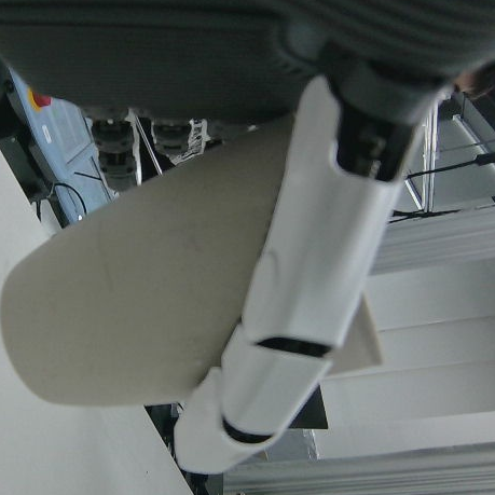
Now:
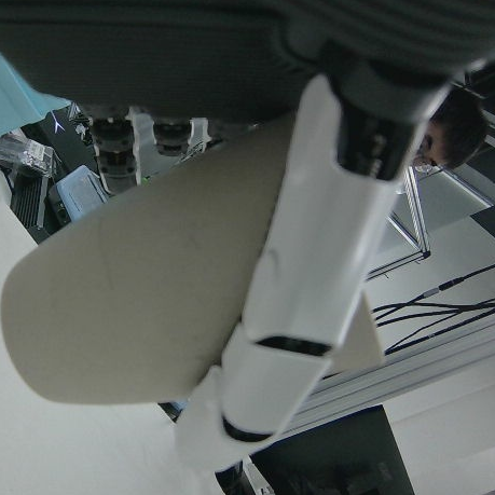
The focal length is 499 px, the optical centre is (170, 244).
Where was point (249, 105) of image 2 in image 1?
on the gripper
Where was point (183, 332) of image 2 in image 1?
moved
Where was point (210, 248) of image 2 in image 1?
moved
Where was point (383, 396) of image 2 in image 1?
hidden
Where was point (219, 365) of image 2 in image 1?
moved
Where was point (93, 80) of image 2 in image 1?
on the gripper
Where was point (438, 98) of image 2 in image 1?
on the gripper
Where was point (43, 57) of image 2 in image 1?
on the gripper
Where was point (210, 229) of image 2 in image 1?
moved
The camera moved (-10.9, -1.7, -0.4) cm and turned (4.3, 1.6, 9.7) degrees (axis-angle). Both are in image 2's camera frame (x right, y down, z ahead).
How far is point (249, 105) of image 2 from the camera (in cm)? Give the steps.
Same point in image 1: it moves with the camera, so can't triangulate
Depth ≈ 11.3 cm
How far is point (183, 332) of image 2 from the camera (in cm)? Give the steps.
Same point in image 1: it moved, so can't triangulate
Depth ≈ 12.9 cm
